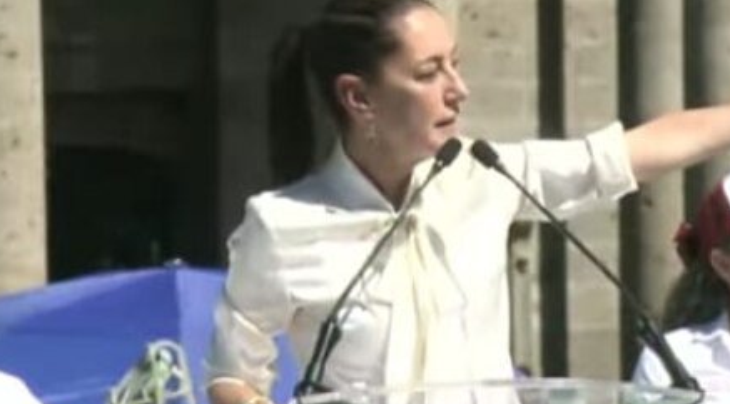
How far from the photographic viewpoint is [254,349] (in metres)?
13.4

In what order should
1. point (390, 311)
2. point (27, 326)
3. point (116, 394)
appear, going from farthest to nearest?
point (27, 326) > point (116, 394) > point (390, 311)

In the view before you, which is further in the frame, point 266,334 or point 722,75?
point 722,75

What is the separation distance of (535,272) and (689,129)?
50.7 meters

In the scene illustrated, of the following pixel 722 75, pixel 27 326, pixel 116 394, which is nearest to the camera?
pixel 116 394

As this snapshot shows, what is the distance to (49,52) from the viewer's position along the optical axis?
67.0m

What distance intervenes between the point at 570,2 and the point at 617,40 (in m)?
0.90

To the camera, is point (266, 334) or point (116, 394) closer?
point (266, 334)

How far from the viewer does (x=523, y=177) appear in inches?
532

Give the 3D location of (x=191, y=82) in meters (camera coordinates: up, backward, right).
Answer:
(1.20, -69.04, -1.75)

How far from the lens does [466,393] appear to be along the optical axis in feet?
40.4

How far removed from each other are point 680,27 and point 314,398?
2081 inches

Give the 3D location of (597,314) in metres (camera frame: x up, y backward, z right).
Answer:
(-1.06, -64.29, 2.18)

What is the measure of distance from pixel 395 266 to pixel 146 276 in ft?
88.8

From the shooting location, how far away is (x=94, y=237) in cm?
6766

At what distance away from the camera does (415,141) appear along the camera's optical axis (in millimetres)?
13079

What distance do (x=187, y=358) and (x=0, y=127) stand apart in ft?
44.4

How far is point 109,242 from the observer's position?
67.5 m

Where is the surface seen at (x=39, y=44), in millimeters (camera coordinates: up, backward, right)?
(1192, -51856, -2459)

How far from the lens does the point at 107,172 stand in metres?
69.4

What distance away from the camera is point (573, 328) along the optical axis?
6404cm

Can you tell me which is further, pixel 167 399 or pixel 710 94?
pixel 710 94

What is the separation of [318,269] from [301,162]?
516 mm
